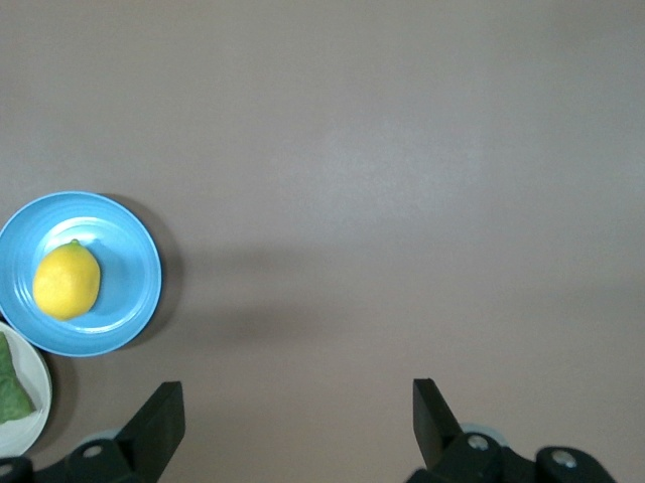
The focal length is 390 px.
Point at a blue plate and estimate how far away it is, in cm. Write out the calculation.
Pixel: (56, 218)
Endpoints: (80, 191), (80, 355)
Size in the image = 355 - 191 = 164 px
Actual size ≈ 19.8 cm
Distance = focal length * actual size / size in the image = 390 * 19.8 / 164 = 47.1 cm
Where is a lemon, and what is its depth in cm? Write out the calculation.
Pixel: (68, 274)
Endpoints: (43, 258), (91, 306)
Size in the image = sqrt((91 - 43)^2 + (306 - 258)^2) = 68 px
Actual size ≈ 7.2 cm
Distance = focal length * actual size / size in the image = 390 * 7.2 / 68 = 41.3 cm
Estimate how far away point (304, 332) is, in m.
0.497
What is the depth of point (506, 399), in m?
0.512
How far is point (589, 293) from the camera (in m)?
0.502
